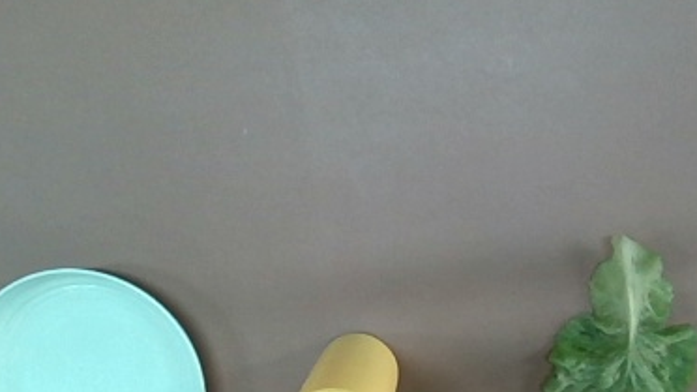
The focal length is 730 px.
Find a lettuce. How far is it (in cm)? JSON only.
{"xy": [624, 361], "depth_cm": 56.0}
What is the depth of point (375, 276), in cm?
57.0
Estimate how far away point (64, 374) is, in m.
0.589
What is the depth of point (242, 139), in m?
0.552
